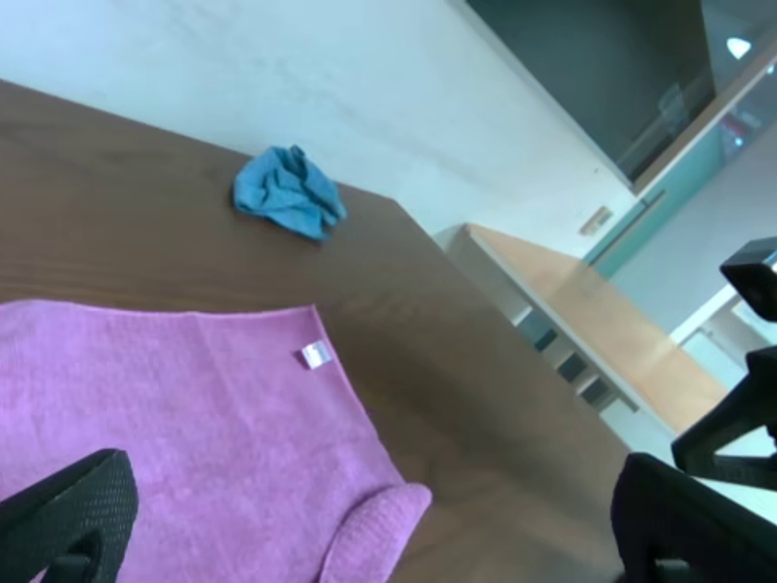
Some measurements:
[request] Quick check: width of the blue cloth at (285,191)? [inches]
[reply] 5.6 inches
